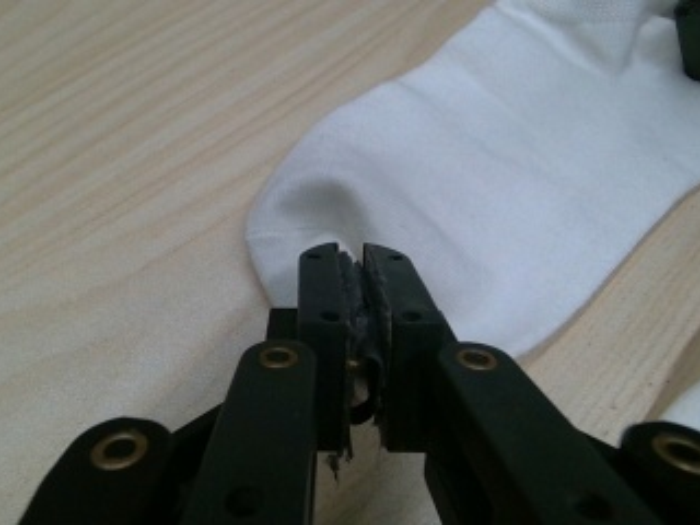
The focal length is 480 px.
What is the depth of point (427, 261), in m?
0.102
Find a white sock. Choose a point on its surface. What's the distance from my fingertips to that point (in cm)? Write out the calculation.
Where the fingertips would meet: at (351, 294), depth ≈ 11.4 cm
White sock: at (506, 165), depth ≈ 13.7 cm
Ahead = object depth − fingertip depth = 13.7 − 11.4 = 2.3 cm
Right of the fingertips ≈ 4.7 cm
Down from the fingertips ≈ -3.6 cm
Total distance = √(ahead² + right² + down²) = √(2.3² + 4.7² + (-3.6)²) = 6.4 cm
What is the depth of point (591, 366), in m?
0.111
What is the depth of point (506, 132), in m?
0.143
